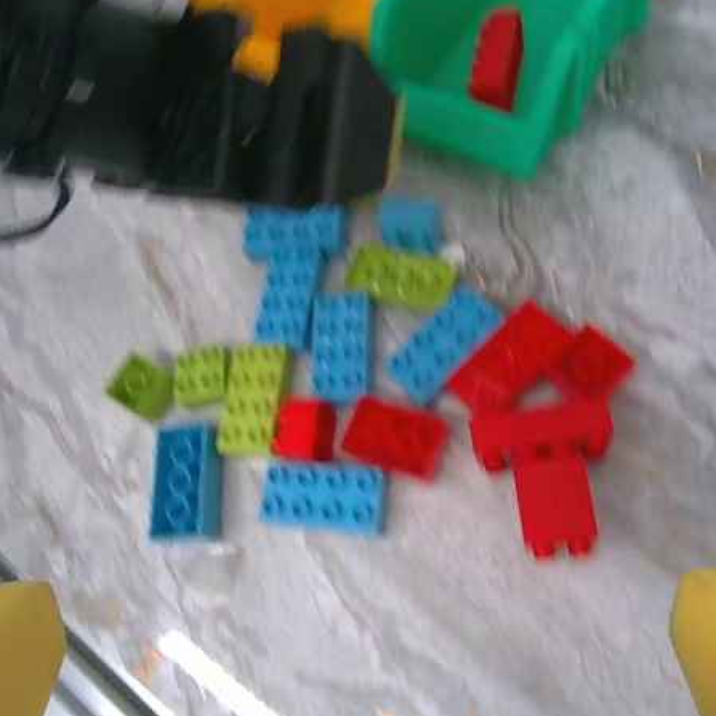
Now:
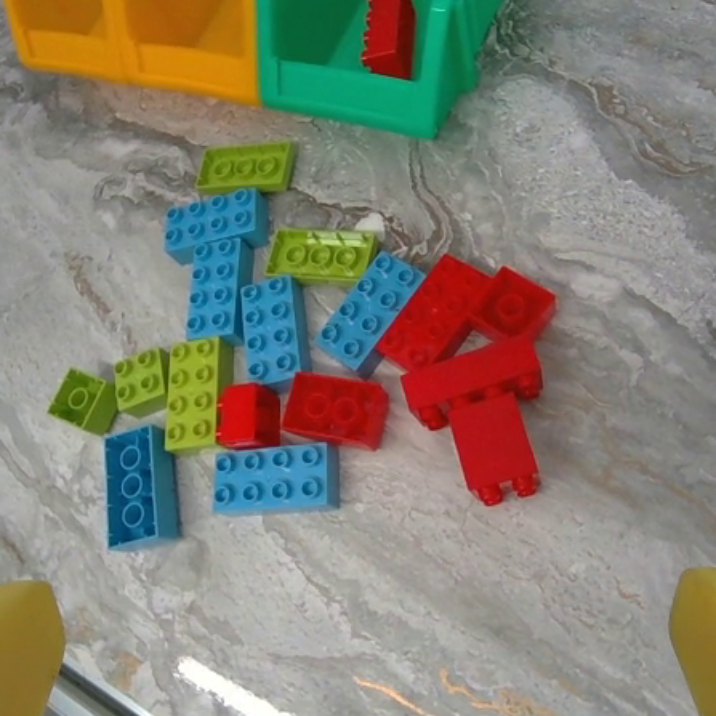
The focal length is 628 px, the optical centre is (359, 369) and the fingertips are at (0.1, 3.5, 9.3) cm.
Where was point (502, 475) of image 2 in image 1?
[559, 534]
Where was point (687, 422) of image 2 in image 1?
out of view
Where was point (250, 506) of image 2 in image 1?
[296, 521]
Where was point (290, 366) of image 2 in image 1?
[356, 385]
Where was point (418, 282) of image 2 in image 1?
[496, 323]
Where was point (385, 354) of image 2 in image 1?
[453, 390]
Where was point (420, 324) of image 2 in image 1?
[493, 365]
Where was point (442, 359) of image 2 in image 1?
[511, 405]
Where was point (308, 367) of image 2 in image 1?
[373, 390]
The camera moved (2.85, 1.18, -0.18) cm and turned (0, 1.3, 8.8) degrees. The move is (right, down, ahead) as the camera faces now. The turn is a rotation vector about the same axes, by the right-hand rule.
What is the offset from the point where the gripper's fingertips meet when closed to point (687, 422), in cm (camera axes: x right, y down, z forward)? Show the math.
Match in image 1: out of view, so can't triangulate
Depth ≈ 28.6 cm
Right of the camera ≈ 15.1 cm
Down from the camera ≈ 2.4 cm
Offset = (right, down, depth) - fingertips = (15.1, 2.4, 28.6) - (0.1, 3.5, 9.3) = (15.0, -1.1, 19.3) cm
Between the fingers? no
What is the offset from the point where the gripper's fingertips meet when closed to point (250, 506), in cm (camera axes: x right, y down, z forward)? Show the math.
Match in image 1: (296, 521)
Lens distortion: small
Corrected for the turn = (296, 521) rotated by (0, -1.3, -8.8) degrees = (306, 530)
Disparity in x = 306 - 250 = 56 px
Pixels from centre = 306 - 359 = -53 px
Depth = (focal length · move right - pixels from centre · move ahead) / disparity = (628 · 2.85 - (-53) · (-0.18)) / 56 = (1789.8 - 9.54) / 56 = 1780.26 / 56 = 31.8 cm
Right of the camera = (x - centre x) · depth / focal length = (250 - 359) · 31.8 / 628 = -5.5 cm
Down from the camera = (y - centre y) · depth / focal length = (506 - 369) · 31.8 / 628 = 6.9 cm
Offset = (right, down, depth) - fingertips = (-5.5, 6.9, 31.8) - (0.1, 3.5, 9.3) = (-5.6, 3.4, 22.5) cm
Between the fingers? no
